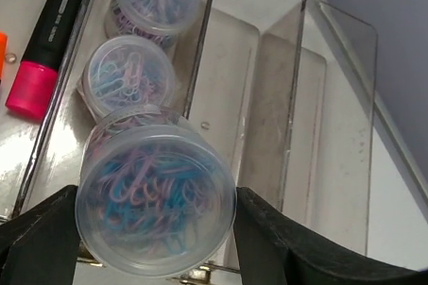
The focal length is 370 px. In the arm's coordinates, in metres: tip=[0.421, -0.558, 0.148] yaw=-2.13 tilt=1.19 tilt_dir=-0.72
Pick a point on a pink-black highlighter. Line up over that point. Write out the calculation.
Pink-black highlighter: at (45, 49)
Going straight down, the gripper lands at: (158, 194)
Error right in the image ~ -0.047 m
Error up in the image ~ 0.113 m
Image right, in the arm's axes = (cos(yaw), sin(yaw)) = (cos(-2.13), sin(-2.13)) = (-0.531, -0.848)
Image up, in the arm's axes = (-sin(yaw), cos(yaw)) = (0.848, -0.531)
Move = error right * image right + error up * image up = -0.047 * (-0.531, -0.848) + 0.113 * (0.848, -0.531) = (0.121, -0.020) m
Goal = tip + move = (0.421, -0.558) + (0.121, -0.020) = (0.542, -0.578) m
Length of the move = sqrt(0.121**2 + (-0.020)**2) = 0.123 m
Lined up already (within 0.02 m)? 0.123 >= 0.02, so no
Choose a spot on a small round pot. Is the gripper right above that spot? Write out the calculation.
Small round pot: at (156, 199)
Going straight down, the gripper lands at: (158, 194)
Error right in the image ~ -0.005 m
Error up in the image ~ -0.004 m
Image right, in the arm's axes = (cos(yaw), sin(yaw)) = (cos(-2.13), sin(-2.13)) = (-0.531, -0.848)
Image up, in the arm's axes = (-sin(yaw), cos(yaw)) = (0.848, -0.531)
Move = error right * image right + error up * image up = -0.005 * (-0.531, -0.848) + (-0.004) * (0.848, -0.531) = (-0.001, 0.006) m
Goal = tip + move = (0.421, -0.558) + (-0.001, 0.006) = (0.420, -0.552) m
Length of the move = sqrt((-0.001)**2 + 0.006**2) = 0.006 m
Lined up (within 0.02 m)? 0.006 < 0.02, so yes
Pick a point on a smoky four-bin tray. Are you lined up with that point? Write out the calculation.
Smoky four-bin tray: at (283, 111)
Going straight down, the gripper lands at: (158, 194)
Error right in the image ~ 0.124 m
Error up in the image ~ 0.080 m
Image right, in the arm's axes = (cos(yaw), sin(yaw)) = (cos(-2.13), sin(-2.13)) = (-0.531, -0.848)
Image up, in the arm's axes = (-sin(yaw), cos(yaw)) = (0.848, -0.531)
Move = error right * image right + error up * image up = 0.124 * (-0.531, -0.848) + 0.080 * (0.848, -0.531) = (0.002, -0.148) m
Goal = tip + move = (0.421, -0.558) + (0.002, -0.148) = (0.423, -0.706) m
Length of the move = sqrt(0.002**2 + (-0.148)**2) = 0.148 m
Lined up (within 0.02 m)? 0.148 >= 0.02, so no
